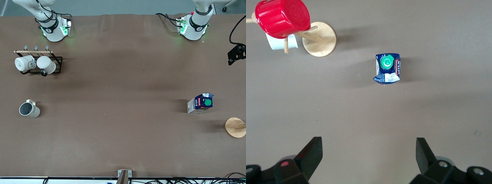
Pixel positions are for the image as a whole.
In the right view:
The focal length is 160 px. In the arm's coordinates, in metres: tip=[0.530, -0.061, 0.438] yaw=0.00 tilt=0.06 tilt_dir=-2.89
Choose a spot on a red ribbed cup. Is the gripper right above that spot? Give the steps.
Red ribbed cup: at (283, 15)
Where the gripper would land: (383, 91)
Offset right in the picture ~ -0.164 m
Offset up in the picture ~ 0.179 m
Picture right, in the arm's axes = (cos(yaw), sin(yaw)) = (cos(0.00), sin(0.00)) = (1.000, 0.000)
Picture up, in the arm's axes = (-sin(yaw), cos(yaw)) = (0.000, 1.000)
Move = offset right * picture right + offset up * picture up = -0.164 * (1.000, 0.000) + 0.179 * (0.000, 1.000) = (-0.164, 0.179) m
New position = tip + move = (0.530, -0.061) + (-0.164, 0.179) = (0.366, 0.118) m
Distance to move = sqrt((-0.164)**2 + 0.179**2) = 0.243 m
Lined up (within 0.02 m)? 0.243 >= 0.02, so no
